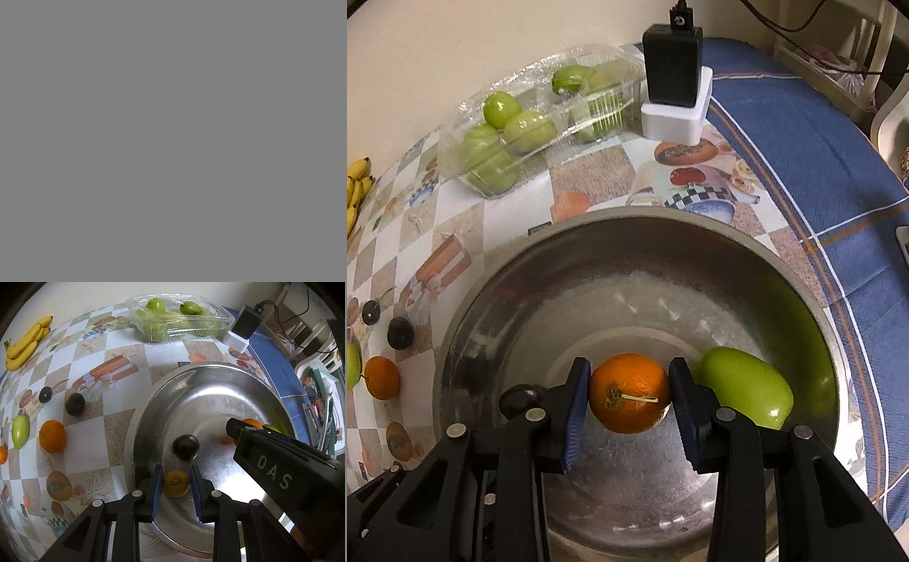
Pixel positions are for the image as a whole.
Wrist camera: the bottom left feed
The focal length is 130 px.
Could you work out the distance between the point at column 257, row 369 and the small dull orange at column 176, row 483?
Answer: Around 9.9 in.
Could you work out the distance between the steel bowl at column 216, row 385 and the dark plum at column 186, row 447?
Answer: Around 3.7 in.
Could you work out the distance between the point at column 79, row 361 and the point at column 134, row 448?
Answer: Around 7.5 in.
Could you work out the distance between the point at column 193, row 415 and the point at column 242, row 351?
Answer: Around 7.5 in.
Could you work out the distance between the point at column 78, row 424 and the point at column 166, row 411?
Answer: Around 4.5 in.
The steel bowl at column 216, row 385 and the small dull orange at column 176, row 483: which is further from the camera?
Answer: The steel bowl.
